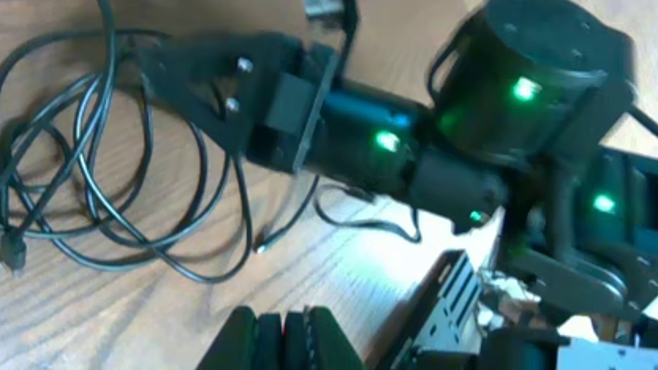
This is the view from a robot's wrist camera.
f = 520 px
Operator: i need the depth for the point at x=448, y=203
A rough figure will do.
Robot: The camera is 26 cm from the point at x=448, y=203.
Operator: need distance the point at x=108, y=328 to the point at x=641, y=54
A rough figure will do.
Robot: The distance is about 83 cm.
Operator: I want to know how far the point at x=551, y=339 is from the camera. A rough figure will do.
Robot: 42 cm.
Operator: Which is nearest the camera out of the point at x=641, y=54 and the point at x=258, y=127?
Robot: The point at x=258, y=127, I think.
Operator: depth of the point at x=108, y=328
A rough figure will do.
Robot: The depth is 31 cm.
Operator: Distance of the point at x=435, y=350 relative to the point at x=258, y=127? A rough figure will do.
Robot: approx 35 cm
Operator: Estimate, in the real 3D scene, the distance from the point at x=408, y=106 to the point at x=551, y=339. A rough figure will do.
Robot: Somewhere around 26 cm.
